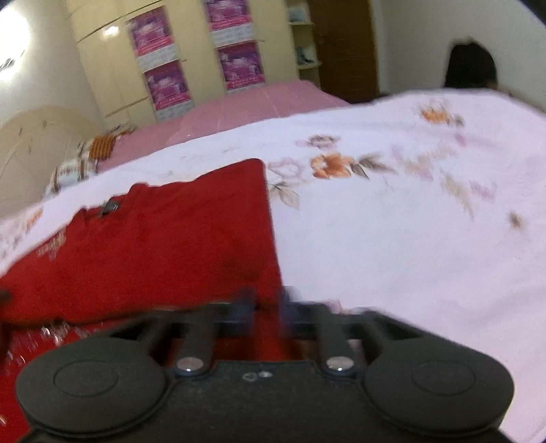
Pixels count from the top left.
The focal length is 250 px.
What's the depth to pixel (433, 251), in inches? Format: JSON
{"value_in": 6.5}
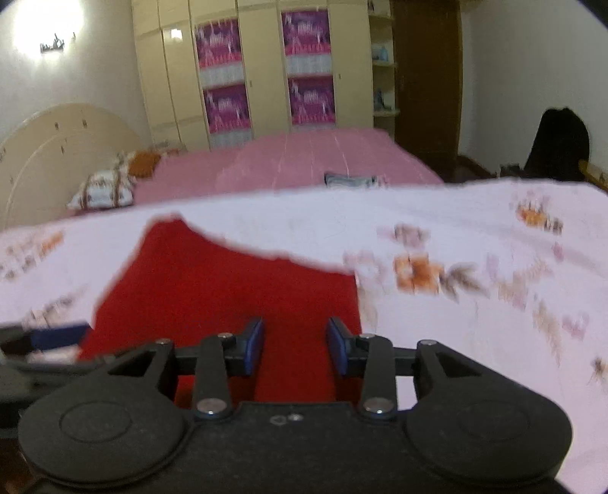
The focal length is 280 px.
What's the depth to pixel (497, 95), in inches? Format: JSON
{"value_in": 76.7}
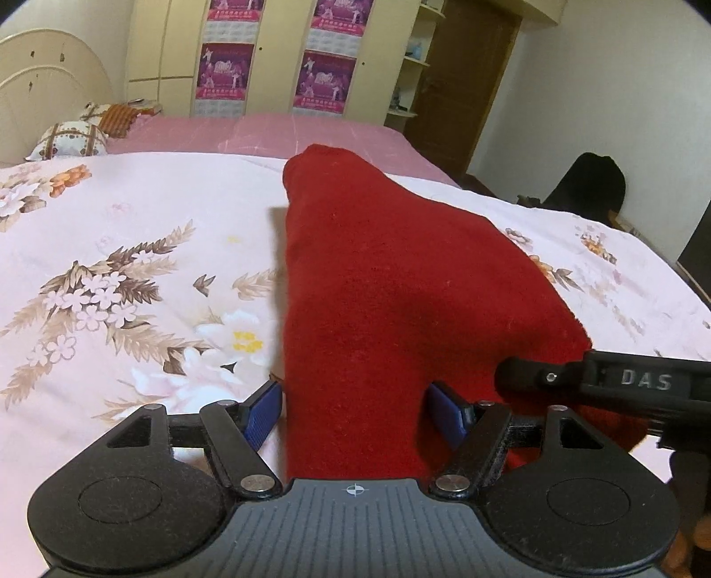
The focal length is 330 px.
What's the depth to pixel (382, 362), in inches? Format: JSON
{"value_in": 5.5}
